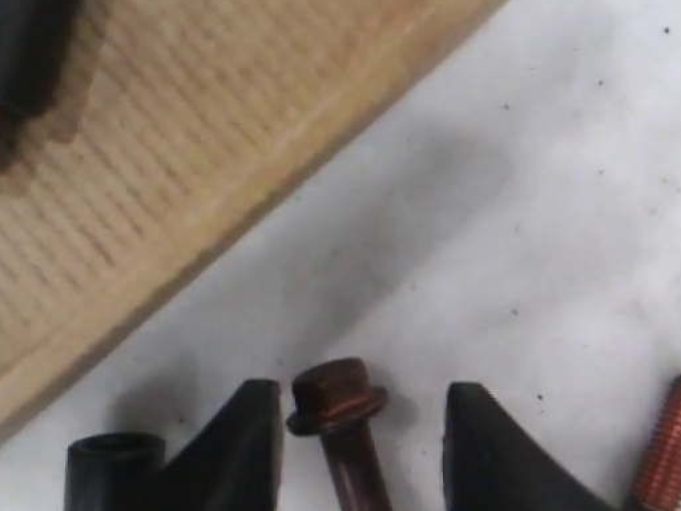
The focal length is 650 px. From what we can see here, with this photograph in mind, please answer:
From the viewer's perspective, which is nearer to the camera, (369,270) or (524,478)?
(524,478)

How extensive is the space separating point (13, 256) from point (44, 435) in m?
0.037

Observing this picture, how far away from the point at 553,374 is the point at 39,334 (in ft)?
0.346

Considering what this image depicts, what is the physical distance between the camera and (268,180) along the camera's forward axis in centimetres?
9.7

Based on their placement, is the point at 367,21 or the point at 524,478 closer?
the point at 524,478

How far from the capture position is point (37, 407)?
0.122 metres

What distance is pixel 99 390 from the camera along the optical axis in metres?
0.137

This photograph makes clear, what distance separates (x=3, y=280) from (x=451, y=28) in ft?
0.330

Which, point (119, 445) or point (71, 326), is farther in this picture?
point (119, 445)

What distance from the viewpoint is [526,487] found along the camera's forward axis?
3.20 inches

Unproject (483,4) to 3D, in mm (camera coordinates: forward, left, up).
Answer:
(100, -22, 38)

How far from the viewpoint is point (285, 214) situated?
0.454 ft

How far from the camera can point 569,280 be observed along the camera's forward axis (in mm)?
138

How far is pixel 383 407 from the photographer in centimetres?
13.7

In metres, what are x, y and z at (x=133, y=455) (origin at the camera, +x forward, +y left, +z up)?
(0.124, 0.038, -0.037)

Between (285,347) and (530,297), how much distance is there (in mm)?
52

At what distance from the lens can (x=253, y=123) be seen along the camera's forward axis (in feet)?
0.449

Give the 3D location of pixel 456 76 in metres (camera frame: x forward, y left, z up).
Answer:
(0.140, -0.025, 0.038)

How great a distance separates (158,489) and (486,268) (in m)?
0.082

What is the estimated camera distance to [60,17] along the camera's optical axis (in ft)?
0.439
